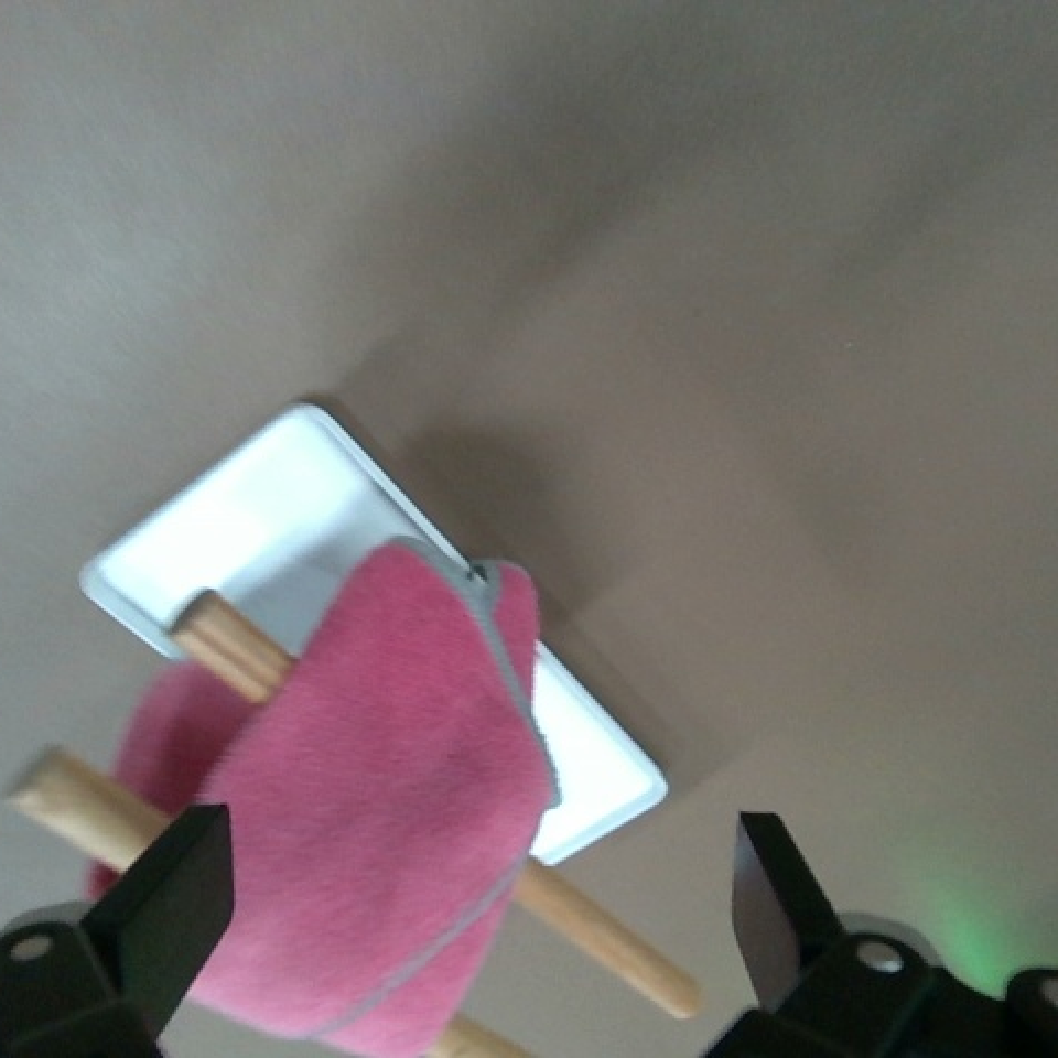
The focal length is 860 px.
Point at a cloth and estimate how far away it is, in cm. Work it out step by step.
Location: (380, 794)
Opposite edges: (231, 1018), (430, 561)
Size in pixels = sqrt((430 - 231)^2 + (1018 - 561)^2) = 498 px
Real size ≈ 12.1 cm
Distance = focal length * real size / size in pixels = 860 * 12.1 / 498 = 20.9 cm
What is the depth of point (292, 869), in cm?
20.0
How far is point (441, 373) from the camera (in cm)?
28.0
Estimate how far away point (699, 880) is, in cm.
43.7
